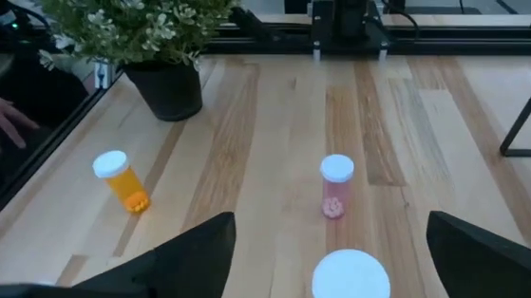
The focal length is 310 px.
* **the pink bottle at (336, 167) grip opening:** 22 millimetres
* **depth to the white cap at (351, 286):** 178 millimetres
